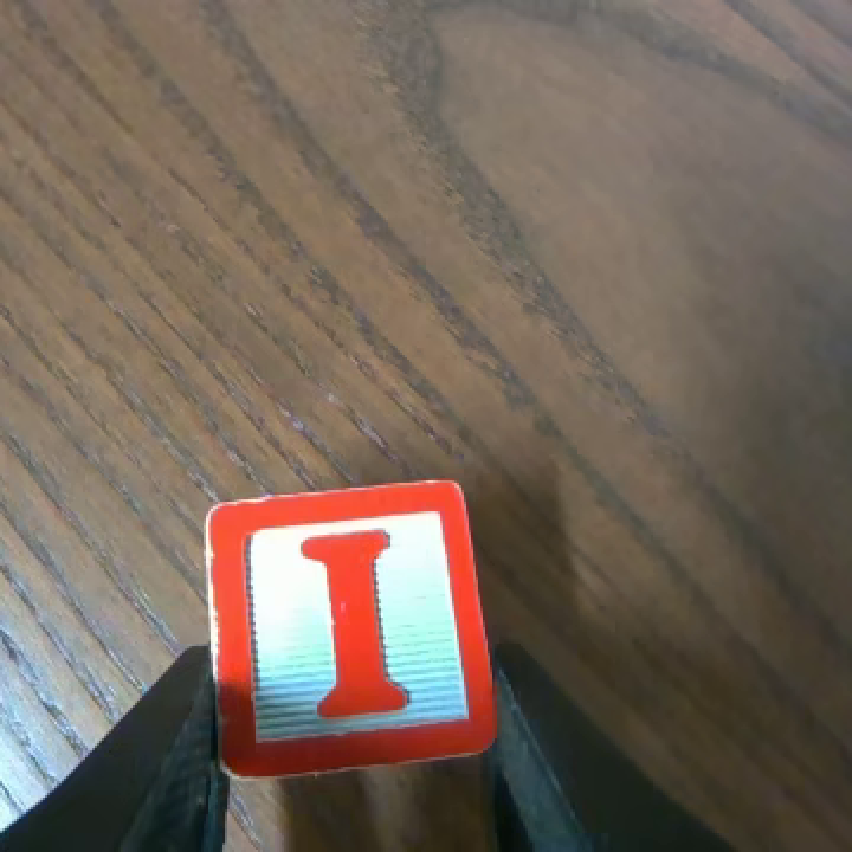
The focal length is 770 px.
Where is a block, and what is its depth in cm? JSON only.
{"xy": [353, 673], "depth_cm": 8.5}
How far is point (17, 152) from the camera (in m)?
0.134
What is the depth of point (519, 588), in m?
0.112
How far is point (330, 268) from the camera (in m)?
0.127
